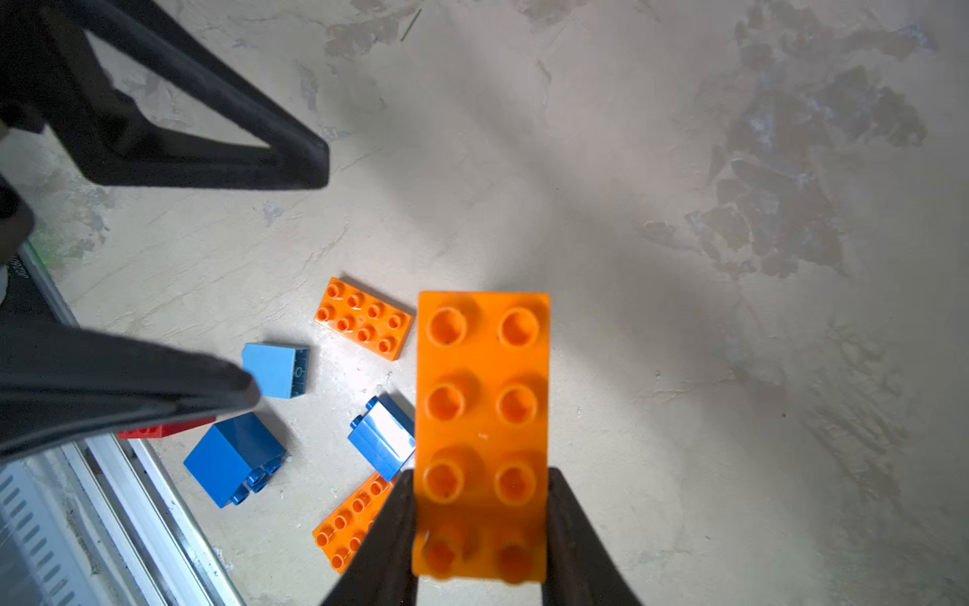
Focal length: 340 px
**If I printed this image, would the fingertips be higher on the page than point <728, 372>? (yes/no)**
No.

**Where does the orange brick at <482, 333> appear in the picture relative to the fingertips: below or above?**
In the picture, the orange brick at <482, 333> is above the fingertips.

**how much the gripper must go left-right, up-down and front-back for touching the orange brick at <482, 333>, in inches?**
It needs 0.0 inches right, 1.7 inches up and 0.5 inches forward.

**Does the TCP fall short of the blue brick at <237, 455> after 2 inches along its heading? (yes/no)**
yes

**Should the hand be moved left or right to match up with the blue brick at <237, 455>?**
My answer: left.

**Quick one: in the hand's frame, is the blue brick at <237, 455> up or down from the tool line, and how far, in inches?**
The TCP, moving up or down in gripper coordinates to center on the blue brick at <237, 455>, needs to go 3.6 inches down.

